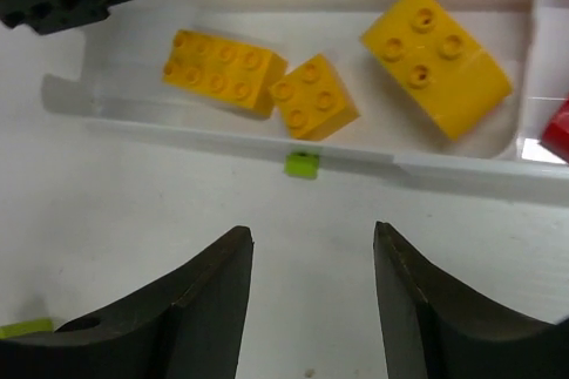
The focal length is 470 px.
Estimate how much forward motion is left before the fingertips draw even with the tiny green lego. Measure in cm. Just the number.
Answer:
7.4
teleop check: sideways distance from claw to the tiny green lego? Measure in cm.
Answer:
left: 0.8
